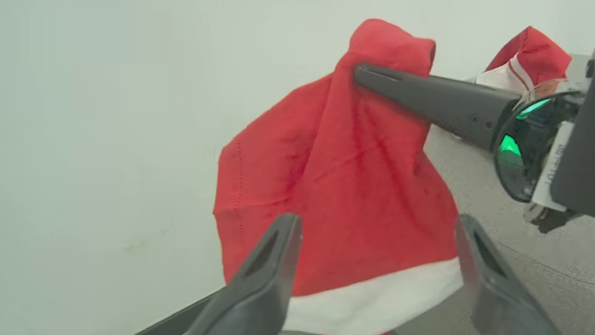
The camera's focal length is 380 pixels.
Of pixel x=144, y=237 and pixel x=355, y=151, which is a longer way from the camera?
Pixel x=144, y=237
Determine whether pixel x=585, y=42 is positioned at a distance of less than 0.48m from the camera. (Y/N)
N
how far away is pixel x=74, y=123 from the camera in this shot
Approximately 0.521m
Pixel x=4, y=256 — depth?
Approximately 0.520m
